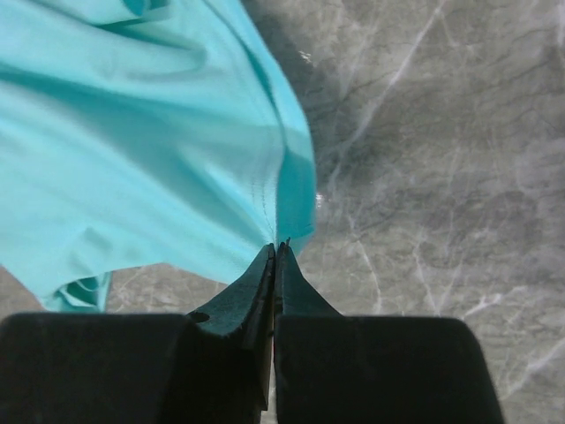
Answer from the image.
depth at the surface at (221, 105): 23.5 centimeters
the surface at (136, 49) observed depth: 23.3 centimeters
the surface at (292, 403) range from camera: 2.9 centimeters
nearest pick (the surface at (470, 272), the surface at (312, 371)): the surface at (312, 371)
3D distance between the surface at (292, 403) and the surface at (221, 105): 22.9 centimeters
